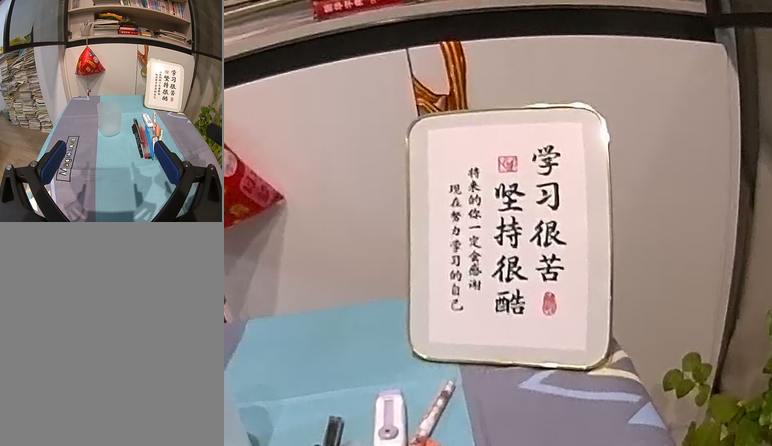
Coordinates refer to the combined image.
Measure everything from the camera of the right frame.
<question>Give me the range from the camera to the framed calligraphy sign at pixel (510, 246).
[A] 460 mm
[B] 948 mm</question>
<answer>A</answer>
<question>Which one is closer up, pixel (564, 7) or the white correction tape at pixel (389, 422)?
[A] pixel (564, 7)
[B] the white correction tape at pixel (389, 422)</question>
<answer>B</answer>
<question>Let me know the depth of pixel (230, 345).
[A] 761 mm
[B] 510 mm</question>
<answer>B</answer>
